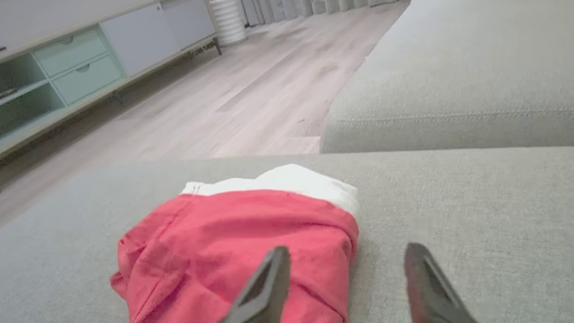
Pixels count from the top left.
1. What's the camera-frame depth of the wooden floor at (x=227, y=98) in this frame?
Maybe 2.16 m.
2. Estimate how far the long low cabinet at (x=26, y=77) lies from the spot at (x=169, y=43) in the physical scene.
I get 0.98 m.
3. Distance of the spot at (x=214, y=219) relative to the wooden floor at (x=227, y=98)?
Around 1.98 m.
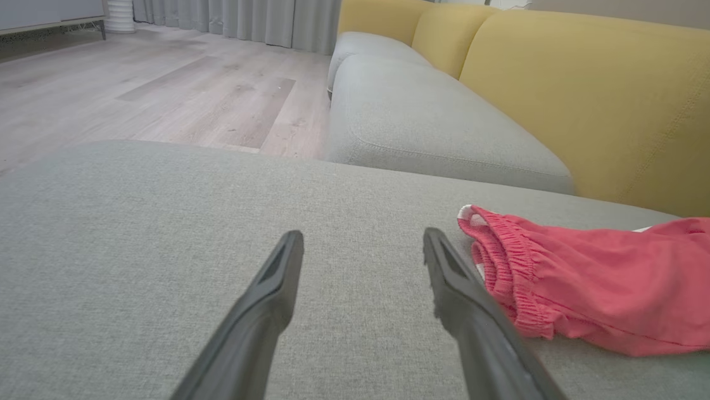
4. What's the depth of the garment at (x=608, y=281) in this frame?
Maybe 0.24 m.
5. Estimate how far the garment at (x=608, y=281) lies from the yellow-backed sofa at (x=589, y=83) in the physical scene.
I get 0.74 m.
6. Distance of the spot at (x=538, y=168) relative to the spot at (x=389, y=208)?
Around 0.52 m.
